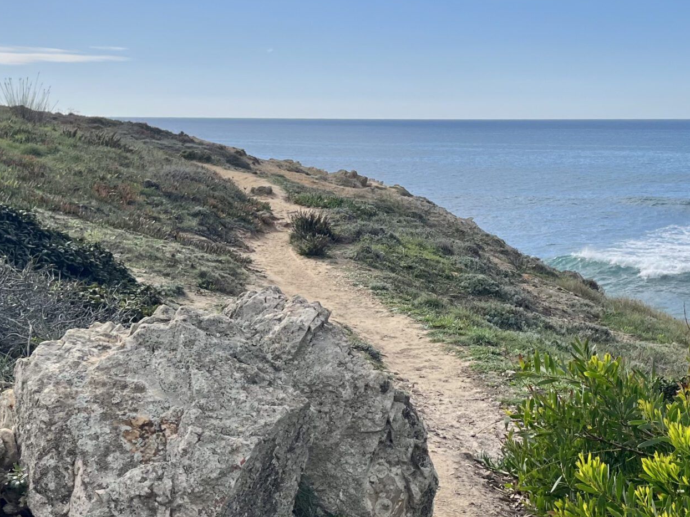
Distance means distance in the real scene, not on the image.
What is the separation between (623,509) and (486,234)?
93.3 ft

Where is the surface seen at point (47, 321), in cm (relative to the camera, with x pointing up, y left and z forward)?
(-58, 268, 805)

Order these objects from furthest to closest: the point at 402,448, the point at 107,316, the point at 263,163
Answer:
the point at 263,163 > the point at 107,316 > the point at 402,448

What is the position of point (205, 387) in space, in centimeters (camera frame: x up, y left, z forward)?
(-48, 51, 320)

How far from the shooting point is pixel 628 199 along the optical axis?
67.7 meters

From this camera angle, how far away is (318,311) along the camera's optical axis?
4.27m

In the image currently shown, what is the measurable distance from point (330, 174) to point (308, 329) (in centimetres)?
3717

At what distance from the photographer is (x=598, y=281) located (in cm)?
3409

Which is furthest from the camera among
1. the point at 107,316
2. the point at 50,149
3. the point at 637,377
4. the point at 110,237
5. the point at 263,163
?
the point at 263,163

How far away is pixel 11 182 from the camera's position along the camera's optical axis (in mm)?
19272

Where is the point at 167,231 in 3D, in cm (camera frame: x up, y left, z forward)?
(55, 383, 1921)

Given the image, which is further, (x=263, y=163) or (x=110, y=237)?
(x=263, y=163)

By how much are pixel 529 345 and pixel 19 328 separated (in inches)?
311

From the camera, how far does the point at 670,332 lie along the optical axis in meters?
19.9

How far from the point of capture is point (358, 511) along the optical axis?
377cm

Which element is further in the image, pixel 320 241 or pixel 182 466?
pixel 320 241

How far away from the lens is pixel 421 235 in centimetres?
2568

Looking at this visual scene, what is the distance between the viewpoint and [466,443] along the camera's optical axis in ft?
28.0

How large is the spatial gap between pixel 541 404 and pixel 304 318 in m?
2.53

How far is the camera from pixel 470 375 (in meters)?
11.1

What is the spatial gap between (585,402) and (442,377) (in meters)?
5.57

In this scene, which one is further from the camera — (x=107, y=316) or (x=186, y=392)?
(x=107, y=316)

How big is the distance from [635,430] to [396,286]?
40.1 feet
